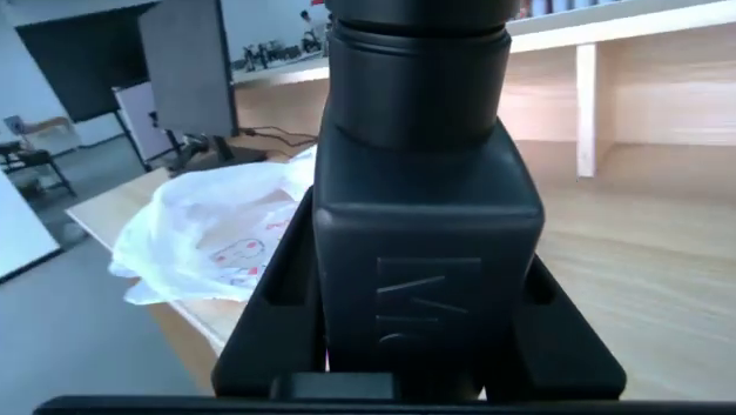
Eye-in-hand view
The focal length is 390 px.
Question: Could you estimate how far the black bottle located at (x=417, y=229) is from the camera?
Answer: 61 mm

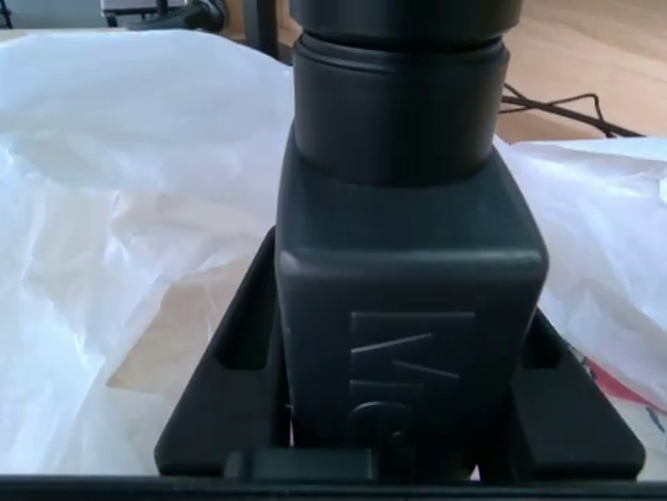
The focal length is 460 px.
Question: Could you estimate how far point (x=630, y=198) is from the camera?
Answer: 161 mm

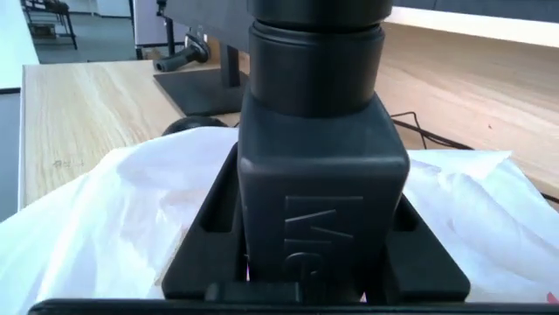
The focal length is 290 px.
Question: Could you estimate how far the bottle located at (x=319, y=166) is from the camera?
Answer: 58 mm

